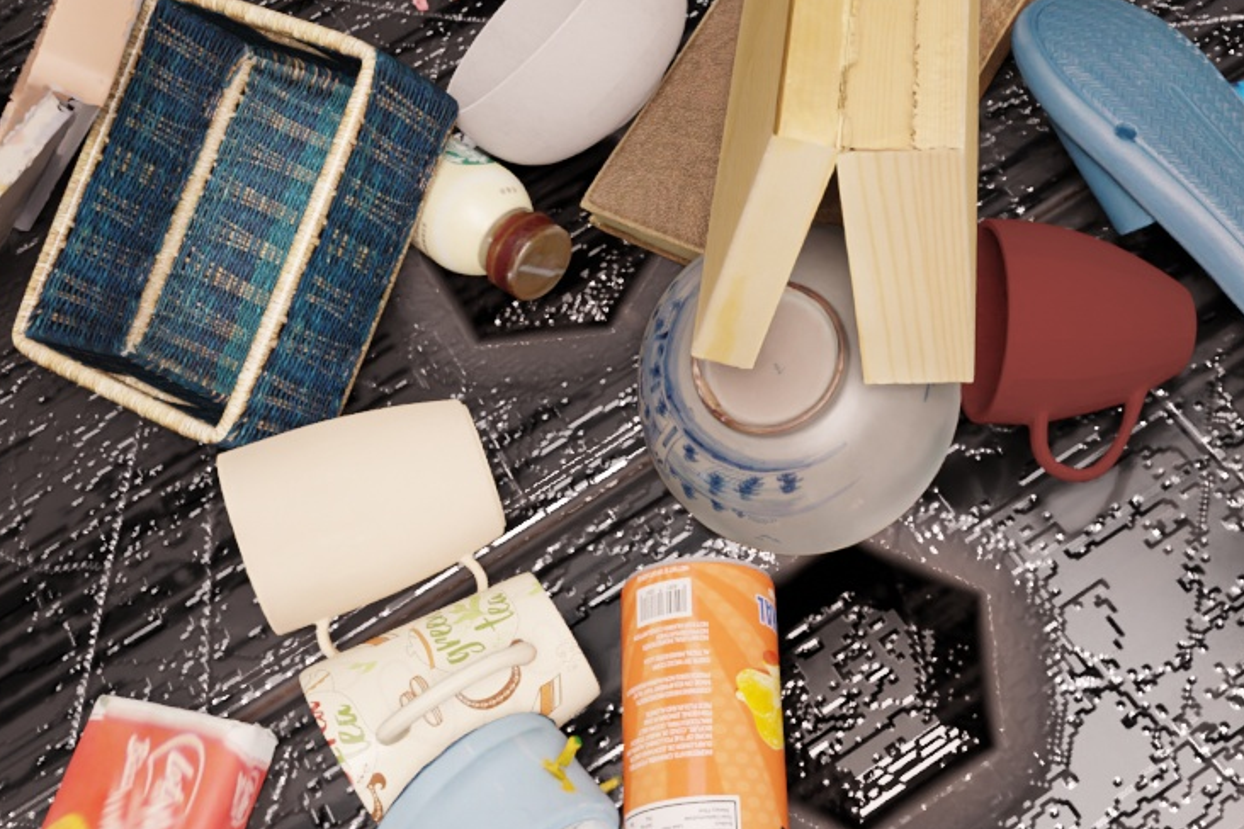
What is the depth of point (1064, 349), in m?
0.613
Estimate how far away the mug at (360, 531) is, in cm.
66.8
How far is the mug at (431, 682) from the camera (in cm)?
60.7
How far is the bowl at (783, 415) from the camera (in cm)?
66.3
